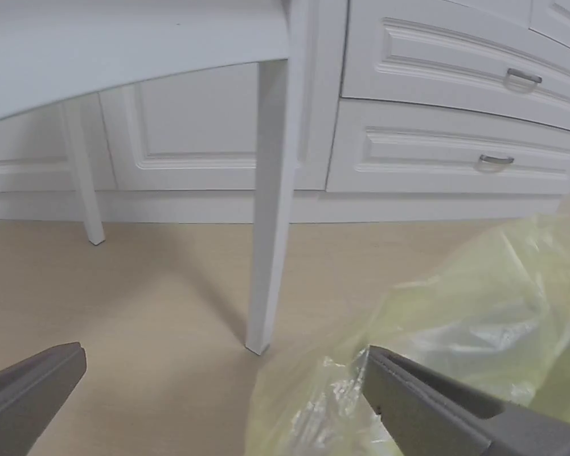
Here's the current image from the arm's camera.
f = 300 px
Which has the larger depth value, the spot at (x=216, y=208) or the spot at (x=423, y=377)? The spot at (x=216, y=208).
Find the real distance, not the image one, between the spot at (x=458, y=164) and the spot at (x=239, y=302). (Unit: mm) Around 524 millimeters.
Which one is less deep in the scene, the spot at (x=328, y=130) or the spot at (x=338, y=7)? The spot at (x=338, y=7).
